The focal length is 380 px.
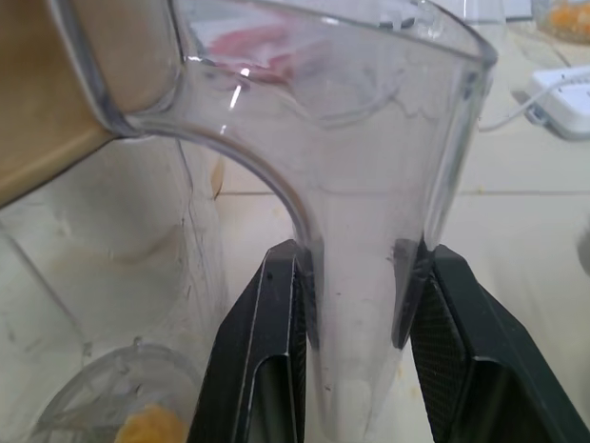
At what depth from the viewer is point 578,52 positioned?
0.439 metres

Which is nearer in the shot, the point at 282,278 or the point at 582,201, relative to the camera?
the point at 282,278

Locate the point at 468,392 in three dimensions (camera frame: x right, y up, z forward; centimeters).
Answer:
(2.8, -2.8, 6.1)

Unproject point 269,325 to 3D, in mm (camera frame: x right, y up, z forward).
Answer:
(-4, -18, 64)

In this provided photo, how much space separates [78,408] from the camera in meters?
0.142

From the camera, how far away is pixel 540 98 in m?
0.335

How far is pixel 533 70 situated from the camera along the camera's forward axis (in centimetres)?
41.0

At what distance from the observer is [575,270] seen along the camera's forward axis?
218 mm

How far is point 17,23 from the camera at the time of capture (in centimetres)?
7.5

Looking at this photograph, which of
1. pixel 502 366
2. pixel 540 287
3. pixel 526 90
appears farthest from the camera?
pixel 526 90

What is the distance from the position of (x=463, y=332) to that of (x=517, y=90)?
15.72 inches

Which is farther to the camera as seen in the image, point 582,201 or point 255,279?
point 582,201

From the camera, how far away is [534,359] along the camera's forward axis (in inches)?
2.33

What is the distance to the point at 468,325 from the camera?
6.3 cm

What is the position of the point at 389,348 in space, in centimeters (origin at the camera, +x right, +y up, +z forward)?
(2.1, -2.8, 8.3)

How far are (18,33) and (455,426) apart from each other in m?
0.111

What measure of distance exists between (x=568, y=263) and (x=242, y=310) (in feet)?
0.755

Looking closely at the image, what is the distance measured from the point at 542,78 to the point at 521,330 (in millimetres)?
369

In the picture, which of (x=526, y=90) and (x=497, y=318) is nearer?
(x=497, y=318)

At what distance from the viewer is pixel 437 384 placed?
6.9 centimetres

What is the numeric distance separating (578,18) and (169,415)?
58.9 centimetres

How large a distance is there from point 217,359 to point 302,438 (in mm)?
27

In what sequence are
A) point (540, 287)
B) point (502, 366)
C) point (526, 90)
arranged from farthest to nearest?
point (526, 90)
point (540, 287)
point (502, 366)
